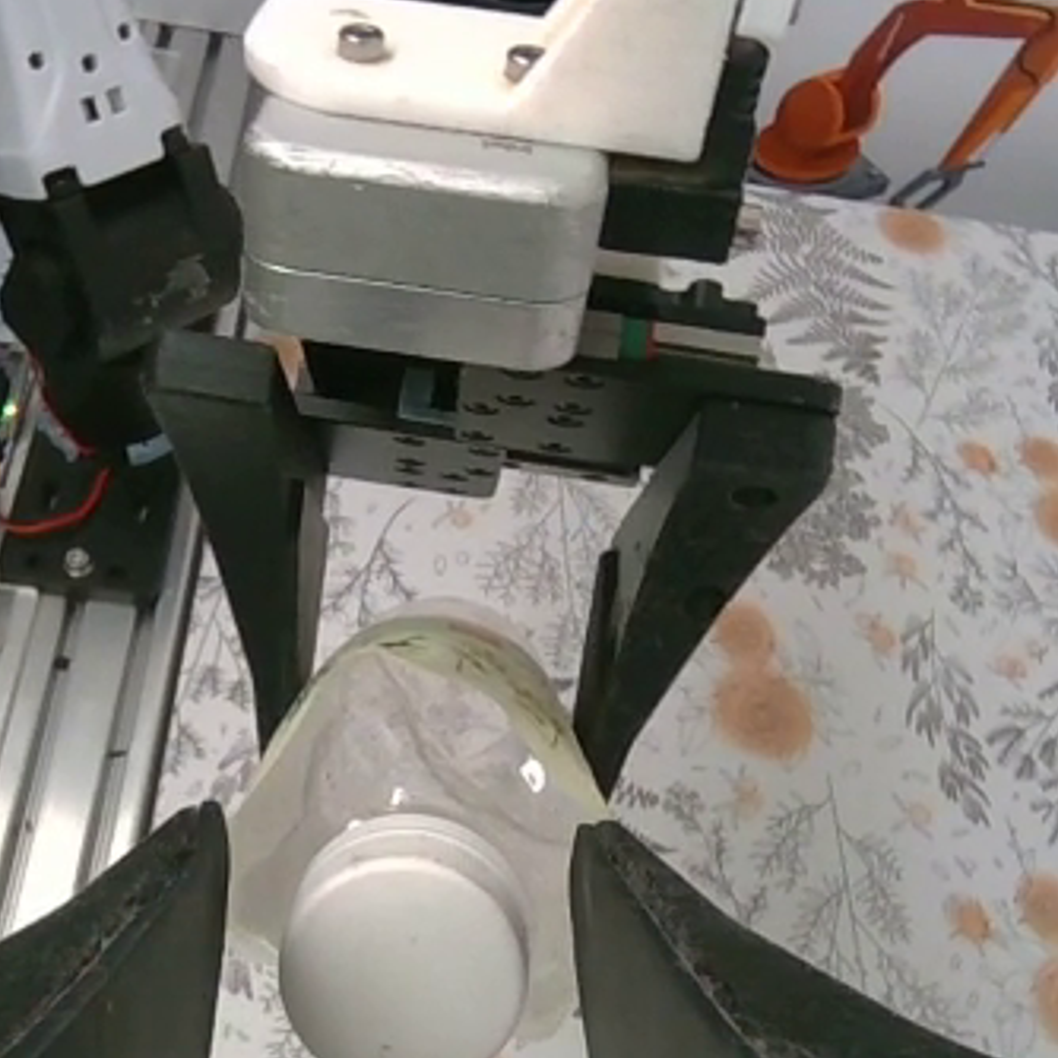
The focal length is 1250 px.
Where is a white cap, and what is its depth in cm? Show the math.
Position in the image: (400, 958)
Edges: (283, 953), (524, 953)
Apparent size = 524 - 283 = 241 px
Real size ≈ 2.8 cm
Depth = focal length * real size / apparent size = 1250 * 2.8 / 241 = 14.5 cm
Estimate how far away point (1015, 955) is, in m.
0.51
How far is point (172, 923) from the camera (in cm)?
11.4
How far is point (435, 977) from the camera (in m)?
0.15
